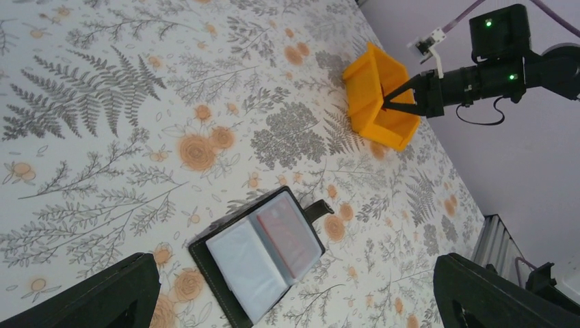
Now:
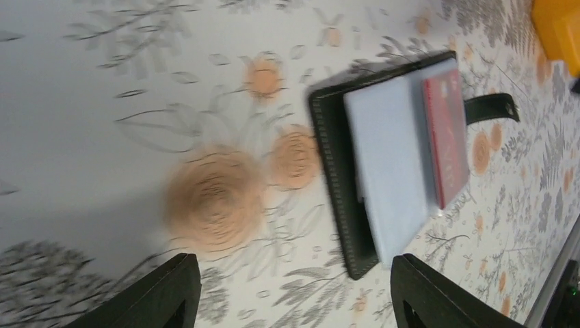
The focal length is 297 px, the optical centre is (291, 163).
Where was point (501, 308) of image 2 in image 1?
[405, 325]
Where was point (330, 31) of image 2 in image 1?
[192, 217]
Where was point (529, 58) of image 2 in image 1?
[361, 150]
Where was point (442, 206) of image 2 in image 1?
[294, 277]
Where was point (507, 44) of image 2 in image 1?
[333, 153]
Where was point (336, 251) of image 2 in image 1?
[227, 324]
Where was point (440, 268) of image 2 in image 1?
[322, 312]
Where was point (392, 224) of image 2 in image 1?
[255, 299]
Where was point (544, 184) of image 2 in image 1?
[419, 220]
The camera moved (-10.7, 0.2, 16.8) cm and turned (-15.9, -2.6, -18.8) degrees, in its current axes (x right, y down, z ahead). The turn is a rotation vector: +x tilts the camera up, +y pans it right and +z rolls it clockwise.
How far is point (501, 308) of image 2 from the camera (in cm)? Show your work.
Same point in image 1: (405, 325)
Lens distortion: small
Corrected for the turn = (405, 325) rotated by (15.9, 2.6, 18.8) degrees = (366, 259)
Shift in x = 366 - 501 = -135 px
Pixels from centre = 366 - 291 = 75 px
Depth = (focal length · move right - pixels from centre · move ahead) / shift = (297 · (-10.7) - 75 · 16.8) / (-135) = (-3177.9 - 1260) / (-135) = -4437.9 / (-135) = 32.9 cm
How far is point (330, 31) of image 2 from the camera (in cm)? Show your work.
Same point in image 1: (192, 217)
Lens distortion: small
Corrected for the turn = (192, 217) rotated by (15.9, 2.6, 18.8) degrees = (208, 103)
Shift in x = 208 - 330 = -122 px
Pixels from centre = 208 - 291 = -83 px
Depth = (focal length · move right - pixels from centre · move ahead) / shift = (297 · (-10.7) - (-83) · 16.8) / (-122) = (-3177.9 - (-1394.4)) / (-122) = -1783.5 / (-122) = 14.6 cm
